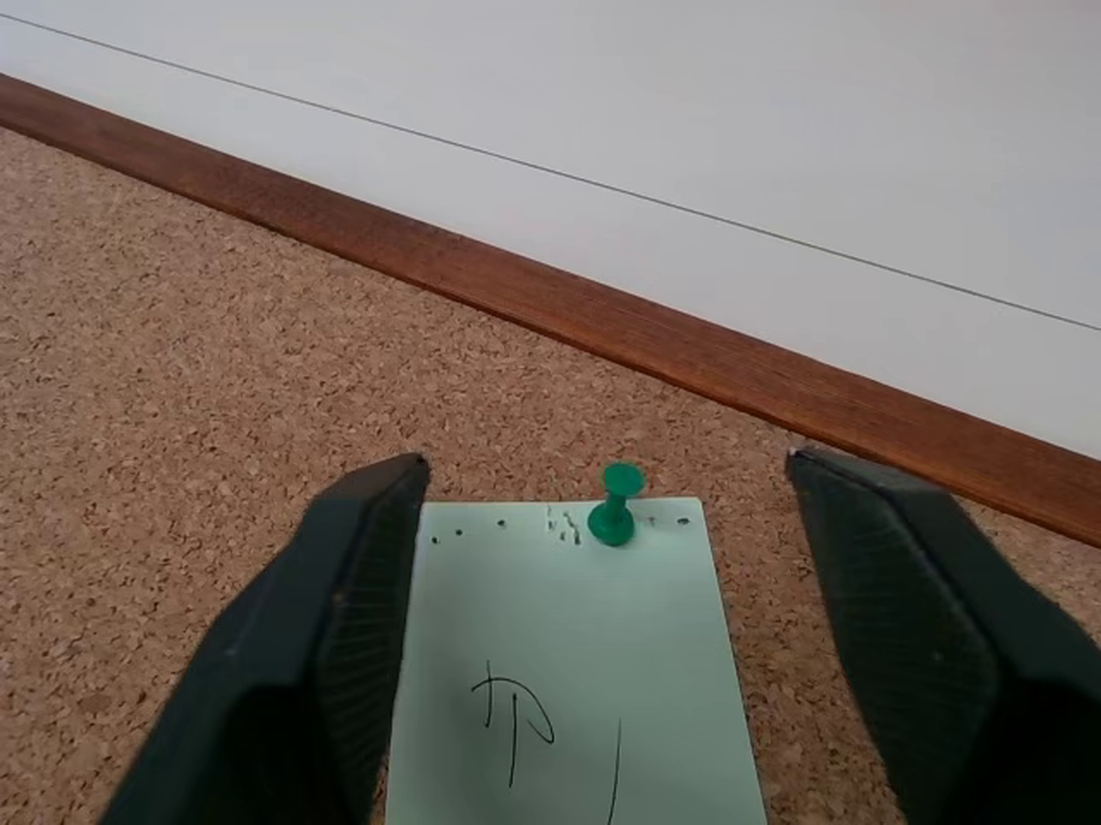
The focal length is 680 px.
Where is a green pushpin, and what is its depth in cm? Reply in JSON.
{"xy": [613, 504], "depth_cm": 11.2}
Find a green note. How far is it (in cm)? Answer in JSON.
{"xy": [578, 686], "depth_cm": 10.0}
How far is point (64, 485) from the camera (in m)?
0.12
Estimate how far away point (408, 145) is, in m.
0.21
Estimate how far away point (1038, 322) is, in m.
0.17
